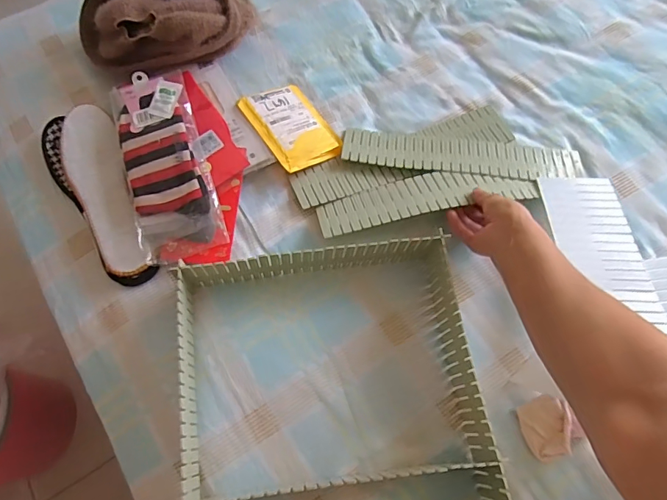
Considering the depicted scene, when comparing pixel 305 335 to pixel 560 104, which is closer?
pixel 305 335

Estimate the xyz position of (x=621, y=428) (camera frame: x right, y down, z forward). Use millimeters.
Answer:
(171, 106, 277)

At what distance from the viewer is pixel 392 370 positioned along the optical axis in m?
0.520

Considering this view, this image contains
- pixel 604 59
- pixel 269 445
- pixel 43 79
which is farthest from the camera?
pixel 604 59

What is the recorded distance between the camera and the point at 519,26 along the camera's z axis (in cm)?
71.4

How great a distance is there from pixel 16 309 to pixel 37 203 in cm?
69.3

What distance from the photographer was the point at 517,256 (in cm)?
43.2

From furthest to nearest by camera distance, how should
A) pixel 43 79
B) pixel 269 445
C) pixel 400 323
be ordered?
1. pixel 43 79
2. pixel 400 323
3. pixel 269 445

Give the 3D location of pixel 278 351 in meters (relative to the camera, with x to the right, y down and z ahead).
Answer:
(-0.064, 0.118, 0.512)

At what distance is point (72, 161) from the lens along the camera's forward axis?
560 mm

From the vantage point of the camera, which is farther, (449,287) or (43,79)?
(43,79)

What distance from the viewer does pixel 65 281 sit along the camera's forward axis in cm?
54.7

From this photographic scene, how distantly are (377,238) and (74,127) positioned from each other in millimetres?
424

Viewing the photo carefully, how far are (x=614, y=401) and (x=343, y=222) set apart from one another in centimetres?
34.2

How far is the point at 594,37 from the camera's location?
0.704 meters

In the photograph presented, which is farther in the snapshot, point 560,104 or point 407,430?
point 560,104

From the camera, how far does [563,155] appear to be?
2.064ft

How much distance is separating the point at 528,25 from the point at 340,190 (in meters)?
0.415

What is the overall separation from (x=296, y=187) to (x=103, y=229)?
0.249m

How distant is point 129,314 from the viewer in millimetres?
526

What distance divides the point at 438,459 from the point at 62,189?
0.567 m

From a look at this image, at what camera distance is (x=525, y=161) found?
24.15 inches

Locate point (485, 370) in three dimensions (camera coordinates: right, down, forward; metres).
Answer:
(0.178, 0.141, 0.536)
